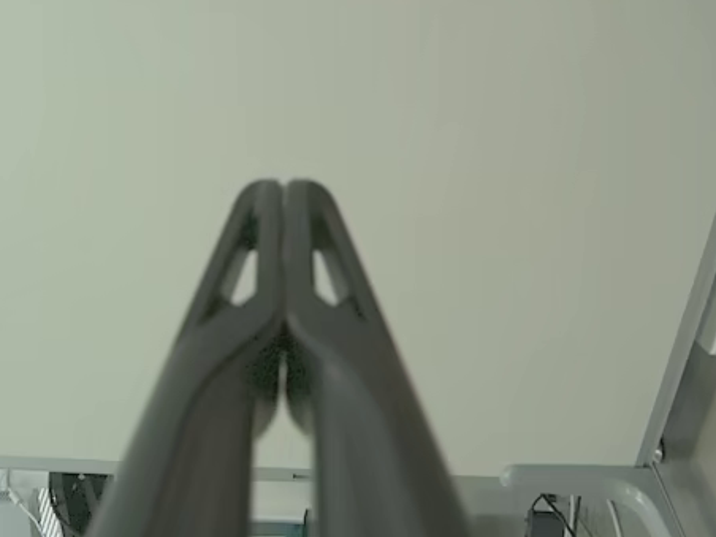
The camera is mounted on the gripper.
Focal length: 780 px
Of the spot at (x=681, y=335) and the spot at (x=53, y=156), the lower depth value goes to the spot at (x=53, y=156).
A straight line from the spot at (x=53, y=156) to the spot at (x=642, y=78) would be 23 inches long.
From the lens, the spot at (x=385, y=2) is about 27 inches away.
In this image, the depth of the spot at (x=423, y=181) is roughly 31 inches.
